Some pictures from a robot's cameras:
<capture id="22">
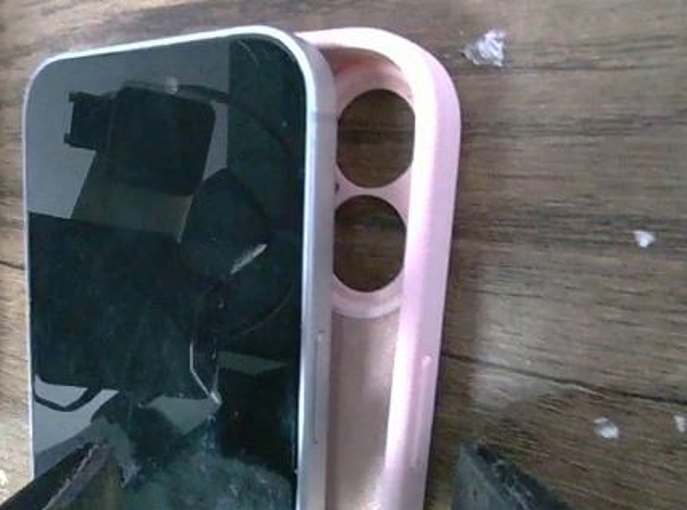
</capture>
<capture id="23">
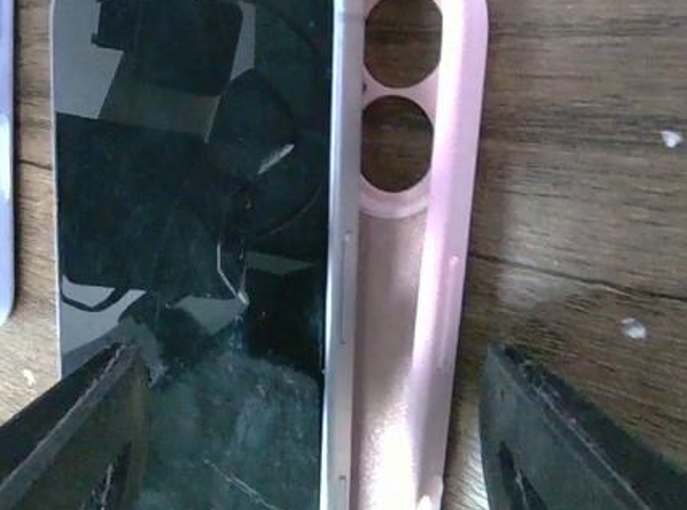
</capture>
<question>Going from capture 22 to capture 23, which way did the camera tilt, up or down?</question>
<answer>Down.</answer>
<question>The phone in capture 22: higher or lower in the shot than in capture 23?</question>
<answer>Lower.</answer>
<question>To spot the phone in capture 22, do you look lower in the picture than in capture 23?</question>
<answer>Yes.</answer>
